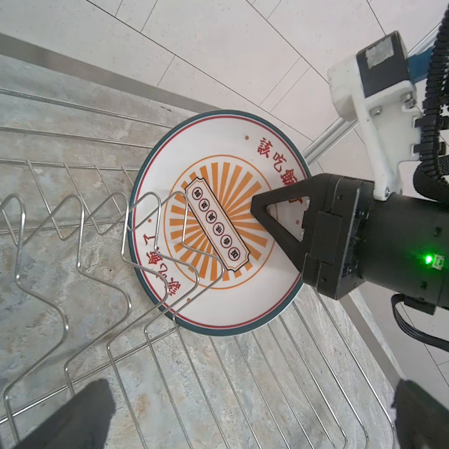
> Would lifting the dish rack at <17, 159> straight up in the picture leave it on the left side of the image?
yes
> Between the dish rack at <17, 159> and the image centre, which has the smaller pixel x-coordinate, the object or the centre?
the object
